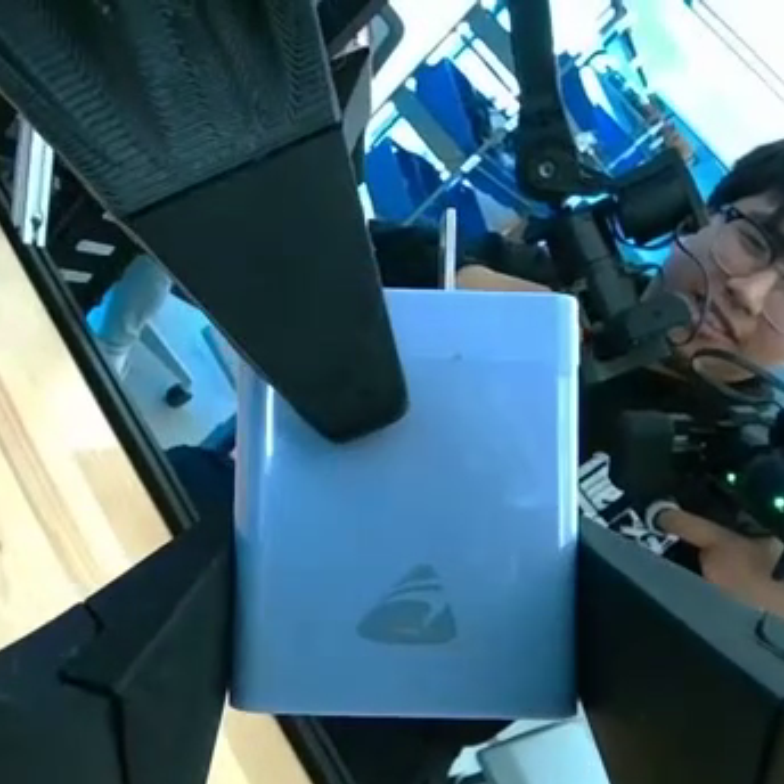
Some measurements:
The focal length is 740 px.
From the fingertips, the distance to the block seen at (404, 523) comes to 1.6 cm.
